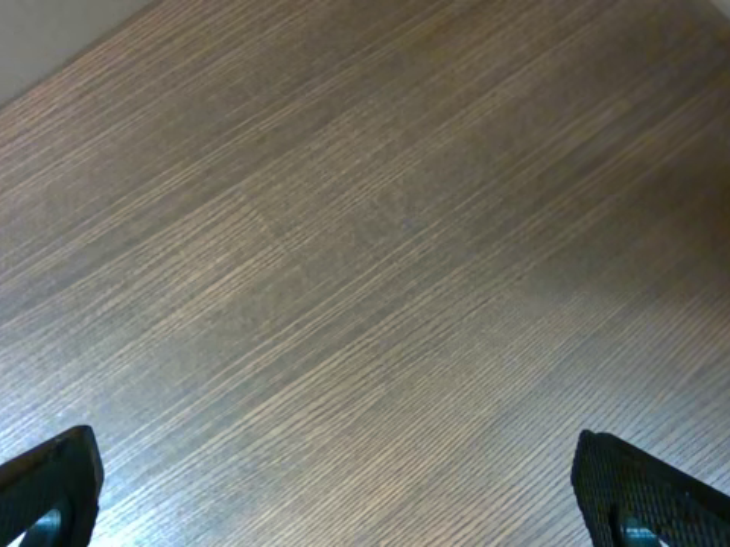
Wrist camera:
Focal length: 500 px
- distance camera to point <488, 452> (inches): 10.8
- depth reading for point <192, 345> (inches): 11.1
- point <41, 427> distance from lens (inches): 10.7
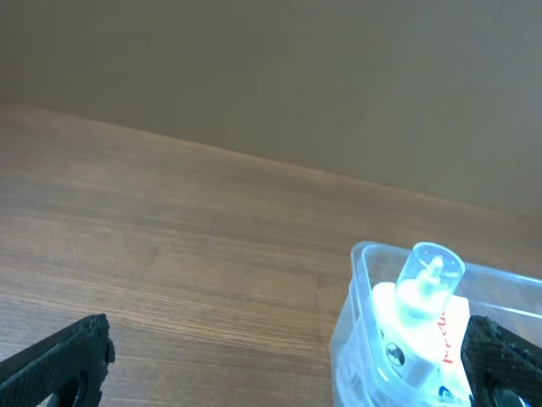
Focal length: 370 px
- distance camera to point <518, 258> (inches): 20.3
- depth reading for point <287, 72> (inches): 21.2
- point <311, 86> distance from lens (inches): 21.5
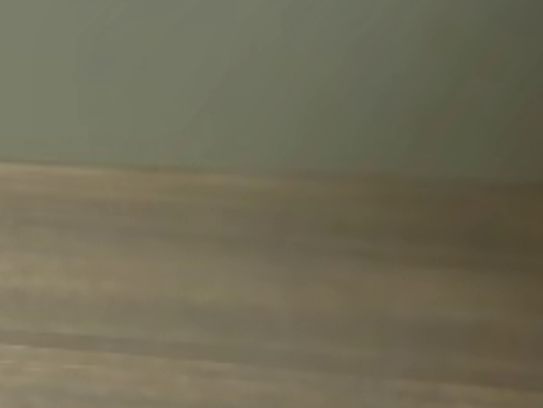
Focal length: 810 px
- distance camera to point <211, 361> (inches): 16.6
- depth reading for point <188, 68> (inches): 23.2
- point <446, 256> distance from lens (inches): 22.0
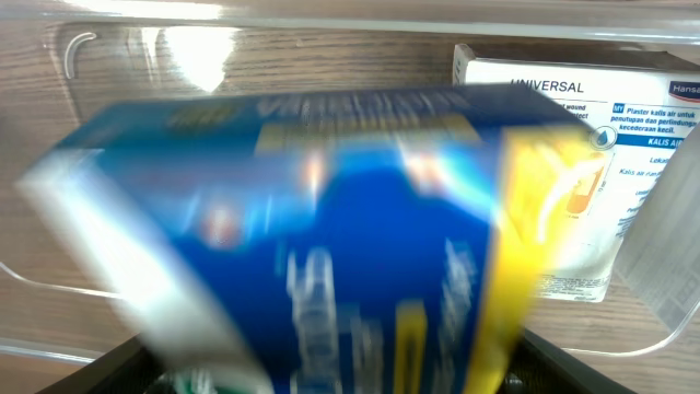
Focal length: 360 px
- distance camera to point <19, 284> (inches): 11.0
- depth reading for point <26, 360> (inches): 13.0
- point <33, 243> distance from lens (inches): 10.0
